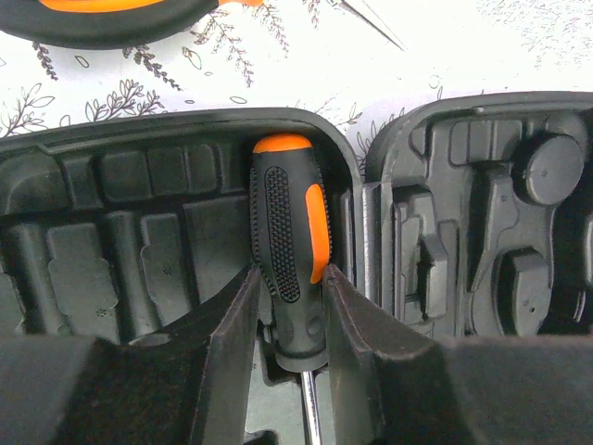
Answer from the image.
[request] is the point at (483,431) closer than 70 mm to the camera
[reply] Yes
[request] what's the real distance the point at (245,212) to the point at (416,221)
[reply] 78 mm
[request] Depth estimate for the point at (245,212), please.
[reply] 145 mm
[request] Is the point at (102,100) at a shallower depth than the point at (429,52)?
[reply] Yes
[request] What's the depth of the point at (416,221) in this frame?
[reply] 164 mm
[request] Tell me how far it is between the point at (174,199) and the point at (483,431).
[reply] 130 mm
[request] How much distance separates the camera from the point at (337,49)?
[reply] 154 mm
[request] What is the distance between the camera and the point at (174,199)?
[reply] 139 mm
